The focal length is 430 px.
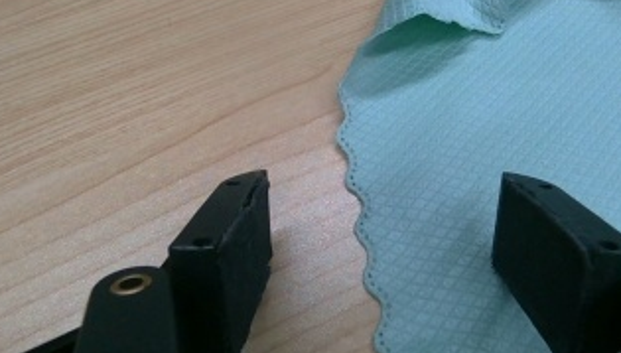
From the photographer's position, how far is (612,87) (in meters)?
0.13

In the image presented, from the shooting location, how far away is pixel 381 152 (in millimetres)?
123

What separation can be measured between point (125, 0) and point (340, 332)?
14.2 cm

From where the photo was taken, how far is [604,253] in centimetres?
6.0

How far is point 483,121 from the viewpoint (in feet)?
0.42

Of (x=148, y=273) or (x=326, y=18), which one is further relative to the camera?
(x=326, y=18)

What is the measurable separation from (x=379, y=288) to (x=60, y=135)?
104 millimetres

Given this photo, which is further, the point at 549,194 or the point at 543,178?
the point at 543,178

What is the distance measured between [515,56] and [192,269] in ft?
0.41

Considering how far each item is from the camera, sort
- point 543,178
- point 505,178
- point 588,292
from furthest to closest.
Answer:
point 543,178 > point 505,178 > point 588,292

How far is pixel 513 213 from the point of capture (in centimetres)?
8.2

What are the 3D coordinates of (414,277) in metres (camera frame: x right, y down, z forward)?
(0.026, 0.025, 0.104)

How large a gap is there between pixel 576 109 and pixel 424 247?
0.227ft

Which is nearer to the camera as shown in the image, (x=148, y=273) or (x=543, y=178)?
(x=148, y=273)

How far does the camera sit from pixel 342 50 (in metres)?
0.14

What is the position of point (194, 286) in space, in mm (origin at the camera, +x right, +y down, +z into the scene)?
(-18, 17, 68)

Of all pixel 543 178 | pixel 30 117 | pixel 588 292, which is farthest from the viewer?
pixel 30 117

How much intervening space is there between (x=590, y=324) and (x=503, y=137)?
0.07 metres

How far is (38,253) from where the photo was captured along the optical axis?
11.3 cm

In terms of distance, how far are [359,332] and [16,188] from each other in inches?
3.98

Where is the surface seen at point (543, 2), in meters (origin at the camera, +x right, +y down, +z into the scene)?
(0.087, -0.065, 0.153)

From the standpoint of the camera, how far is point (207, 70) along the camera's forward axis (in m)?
0.14

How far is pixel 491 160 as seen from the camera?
119mm
